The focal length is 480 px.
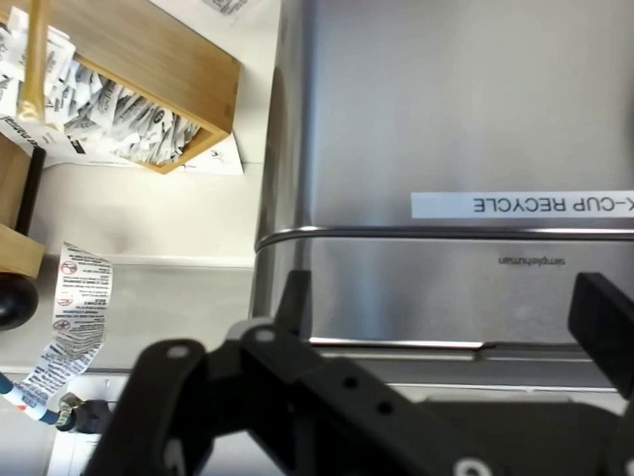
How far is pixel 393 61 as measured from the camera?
0.234 metres

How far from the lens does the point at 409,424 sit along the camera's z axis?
0.078m

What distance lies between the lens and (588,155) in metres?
0.203

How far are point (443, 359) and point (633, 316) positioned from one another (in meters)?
0.076

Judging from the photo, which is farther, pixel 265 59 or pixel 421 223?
pixel 265 59

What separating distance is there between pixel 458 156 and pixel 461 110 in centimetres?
2.5

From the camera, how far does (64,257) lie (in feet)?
1.314

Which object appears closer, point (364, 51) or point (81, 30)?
point (364, 51)

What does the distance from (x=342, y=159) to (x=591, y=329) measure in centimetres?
12.2

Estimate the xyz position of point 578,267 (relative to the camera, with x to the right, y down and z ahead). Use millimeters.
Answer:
(104, 12, 187)

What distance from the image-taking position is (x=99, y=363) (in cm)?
43.6

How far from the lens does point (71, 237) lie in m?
0.464

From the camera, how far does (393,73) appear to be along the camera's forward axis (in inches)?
9.12

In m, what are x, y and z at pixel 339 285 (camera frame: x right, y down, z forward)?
(0.009, 0.019, 0.196)

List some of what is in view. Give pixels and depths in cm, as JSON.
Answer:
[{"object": "packet box", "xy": [177, 59], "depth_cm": 31.2}, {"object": "label", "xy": [557, 204], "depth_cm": 19.7}]

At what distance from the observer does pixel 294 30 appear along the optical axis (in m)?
0.259

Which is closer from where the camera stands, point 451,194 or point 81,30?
point 451,194

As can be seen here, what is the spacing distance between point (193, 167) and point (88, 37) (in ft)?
0.707
